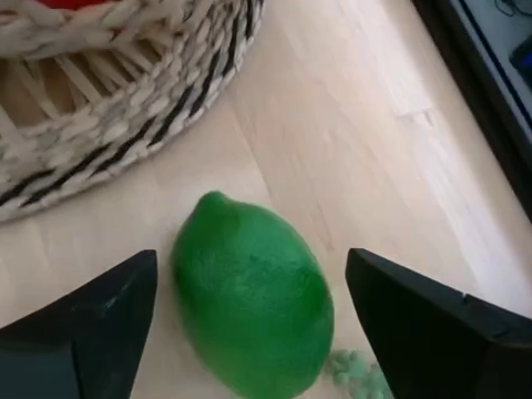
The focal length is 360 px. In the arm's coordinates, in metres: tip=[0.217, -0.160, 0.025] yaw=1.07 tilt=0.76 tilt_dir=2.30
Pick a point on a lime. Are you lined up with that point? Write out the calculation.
Lime: pixel (247, 290)
Where the gripper would land if it went straight down: (251, 262)
Offset right in the image ~ -0.003 m
Offset up in the image ~ -0.010 m
Image right, in the arm's axes = (cos(yaw), sin(yaw)) = (cos(1.07), sin(1.07)) = (0.480, 0.877)
Image up, in the arm's axes = (-sin(yaw), cos(yaw)) = (-0.877, 0.480)
Move = offset right * image right + offset up * image up = -0.003 * (0.480, 0.877) + (-0.010) * (-0.877, 0.480) = (0.007, -0.007) m
New position = tip + move = (0.217, -0.160) + (0.007, -0.007) = (0.224, -0.167) m
Distance to move = sqrt(0.007**2 + (-0.007)**2) = 0.010 m
Lined up (within 0.02 m)? 0.010 < 0.02, so yes
